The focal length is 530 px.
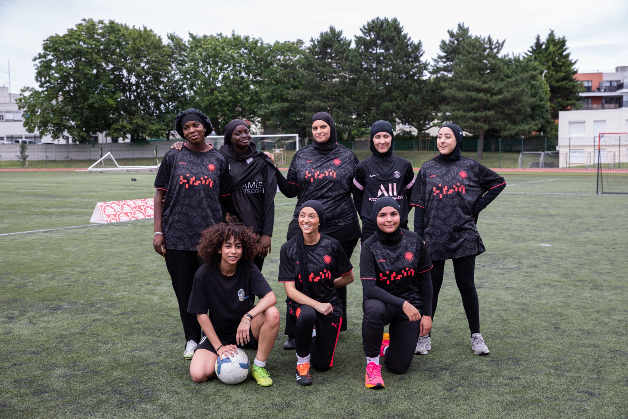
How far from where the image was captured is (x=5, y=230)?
33.3 ft

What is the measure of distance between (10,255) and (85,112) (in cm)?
4496

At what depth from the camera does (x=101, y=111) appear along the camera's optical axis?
49781 mm

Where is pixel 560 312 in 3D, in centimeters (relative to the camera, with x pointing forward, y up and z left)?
(505, -98, -234)

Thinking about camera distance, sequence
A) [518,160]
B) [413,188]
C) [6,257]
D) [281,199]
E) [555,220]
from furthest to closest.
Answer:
[518,160] → [281,199] → [555,220] → [6,257] → [413,188]

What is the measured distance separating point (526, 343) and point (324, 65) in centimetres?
4530

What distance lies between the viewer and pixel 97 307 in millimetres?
5289

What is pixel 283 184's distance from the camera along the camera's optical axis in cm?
450

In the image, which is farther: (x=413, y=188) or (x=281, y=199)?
(x=281, y=199)

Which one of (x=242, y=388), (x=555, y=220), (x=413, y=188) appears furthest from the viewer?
(x=555, y=220)

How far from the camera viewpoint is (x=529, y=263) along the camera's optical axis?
7238 mm

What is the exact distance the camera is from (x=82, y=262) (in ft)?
24.1

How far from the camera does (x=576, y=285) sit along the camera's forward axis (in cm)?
602

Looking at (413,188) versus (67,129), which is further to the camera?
(67,129)

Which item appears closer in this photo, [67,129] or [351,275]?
[351,275]

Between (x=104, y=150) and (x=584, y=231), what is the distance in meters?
48.0

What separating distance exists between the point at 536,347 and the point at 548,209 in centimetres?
1020

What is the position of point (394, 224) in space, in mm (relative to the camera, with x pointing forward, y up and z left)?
(3682, -104, -559)

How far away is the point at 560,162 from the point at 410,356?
41.5 meters

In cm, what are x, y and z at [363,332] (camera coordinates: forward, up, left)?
(363, -84, -34)

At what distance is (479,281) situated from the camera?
20.7 feet

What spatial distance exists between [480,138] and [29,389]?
4318 centimetres

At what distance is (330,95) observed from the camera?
4753cm
